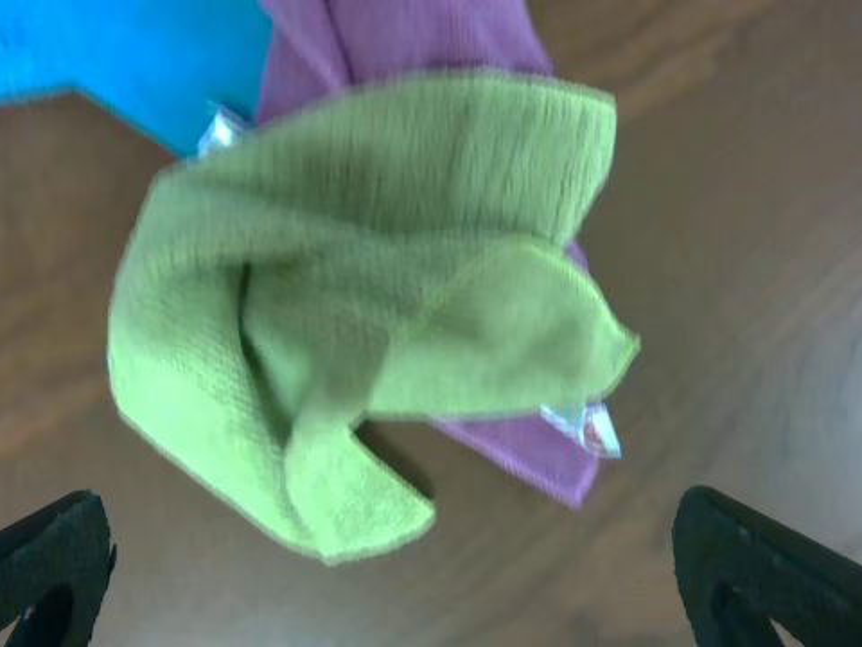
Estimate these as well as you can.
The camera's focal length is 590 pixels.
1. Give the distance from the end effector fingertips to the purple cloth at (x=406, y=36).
17.8 cm
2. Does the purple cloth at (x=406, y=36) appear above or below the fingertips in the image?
above
